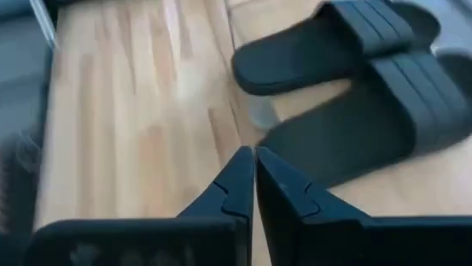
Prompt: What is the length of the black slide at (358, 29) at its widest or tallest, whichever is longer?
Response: approx. 0.266 m

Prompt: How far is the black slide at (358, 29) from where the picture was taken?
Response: approx. 0.328 m

